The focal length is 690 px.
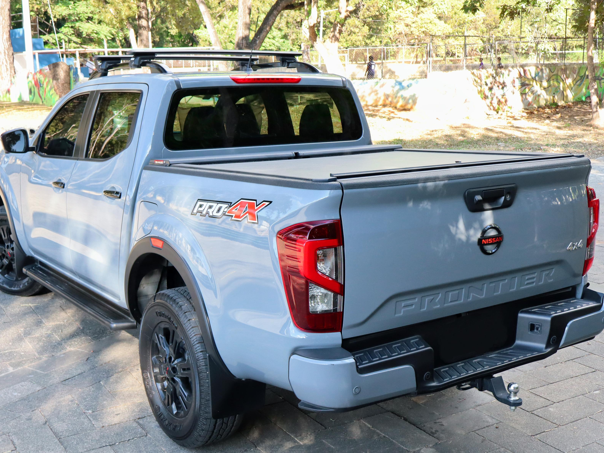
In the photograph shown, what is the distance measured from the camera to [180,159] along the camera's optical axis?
3947 millimetres

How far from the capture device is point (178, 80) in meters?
3.93

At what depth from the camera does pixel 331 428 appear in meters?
3.68

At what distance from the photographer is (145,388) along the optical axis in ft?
12.6

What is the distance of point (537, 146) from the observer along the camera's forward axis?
1638 centimetres

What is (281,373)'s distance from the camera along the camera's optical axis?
2.80 m

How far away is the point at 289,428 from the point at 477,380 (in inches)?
42.3

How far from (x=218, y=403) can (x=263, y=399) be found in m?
0.24

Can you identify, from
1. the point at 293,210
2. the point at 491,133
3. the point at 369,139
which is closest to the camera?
the point at 293,210

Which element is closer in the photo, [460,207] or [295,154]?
[460,207]

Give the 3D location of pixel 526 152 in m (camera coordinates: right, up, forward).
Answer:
(1.20, 0.39, 3.72)

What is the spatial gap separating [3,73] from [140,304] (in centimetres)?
2279

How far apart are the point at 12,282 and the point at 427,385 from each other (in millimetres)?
4190

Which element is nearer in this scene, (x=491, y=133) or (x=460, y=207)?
(x=460, y=207)

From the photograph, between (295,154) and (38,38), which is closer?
(295,154)

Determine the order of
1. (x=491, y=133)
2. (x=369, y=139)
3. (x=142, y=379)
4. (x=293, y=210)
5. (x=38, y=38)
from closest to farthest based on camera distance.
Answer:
(x=293, y=210)
(x=142, y=379)
(x=369, y=139)
(x=491, y=133)
(x=38, y=38)

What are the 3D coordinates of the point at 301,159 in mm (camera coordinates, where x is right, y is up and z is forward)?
(-6, 396, 4070)

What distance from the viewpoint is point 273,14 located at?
21.8 m

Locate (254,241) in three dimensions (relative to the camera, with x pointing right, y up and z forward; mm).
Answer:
(-194, -61, 2789)

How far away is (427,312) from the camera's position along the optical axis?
116 inches

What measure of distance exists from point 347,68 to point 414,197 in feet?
108

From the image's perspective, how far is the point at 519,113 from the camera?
25.3 m

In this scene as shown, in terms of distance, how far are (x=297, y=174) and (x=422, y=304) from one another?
2.63 feet
